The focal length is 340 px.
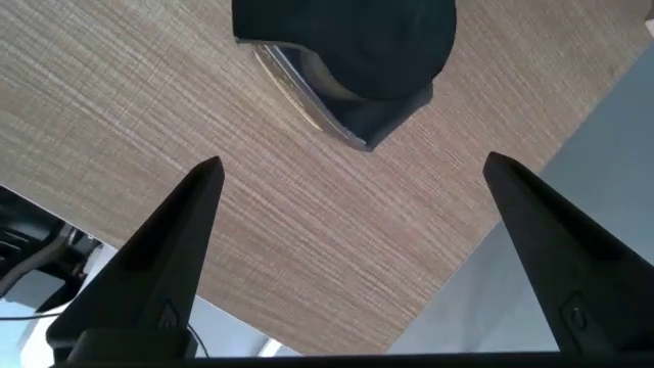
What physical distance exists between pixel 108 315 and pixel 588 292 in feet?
0.337

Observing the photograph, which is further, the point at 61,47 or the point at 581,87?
the point at 581,87

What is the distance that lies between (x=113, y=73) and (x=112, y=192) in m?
0.066

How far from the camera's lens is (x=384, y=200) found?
0.728 ft

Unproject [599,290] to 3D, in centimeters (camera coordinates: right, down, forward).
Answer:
(6.0, 2.4, 7.3)

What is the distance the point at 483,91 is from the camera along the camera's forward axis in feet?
0.716

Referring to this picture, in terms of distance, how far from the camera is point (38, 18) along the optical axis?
0.546 feet

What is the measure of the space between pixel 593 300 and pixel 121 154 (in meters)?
0.213

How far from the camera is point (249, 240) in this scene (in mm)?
212

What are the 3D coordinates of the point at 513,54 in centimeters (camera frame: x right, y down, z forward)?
(12.2, -8.3, 21.7)

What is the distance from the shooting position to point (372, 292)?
236 millimetres

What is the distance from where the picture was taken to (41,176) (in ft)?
0.597

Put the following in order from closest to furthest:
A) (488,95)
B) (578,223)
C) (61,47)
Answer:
1. (578,223)
2. (61,47)
3. (488,95)

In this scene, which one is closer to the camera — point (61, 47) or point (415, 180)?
point (61, 47)

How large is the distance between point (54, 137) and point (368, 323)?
0.226 metres

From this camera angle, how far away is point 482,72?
0.708 ft

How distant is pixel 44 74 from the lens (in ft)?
0.564

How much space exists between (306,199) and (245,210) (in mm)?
38

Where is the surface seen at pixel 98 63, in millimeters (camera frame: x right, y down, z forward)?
(-121, -63, 175)

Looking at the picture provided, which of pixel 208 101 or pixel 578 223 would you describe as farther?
pixel 208 101

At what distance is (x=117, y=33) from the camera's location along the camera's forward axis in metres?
0.174

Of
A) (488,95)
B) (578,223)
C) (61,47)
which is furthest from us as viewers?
(488,95)

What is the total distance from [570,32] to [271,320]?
0.279 m
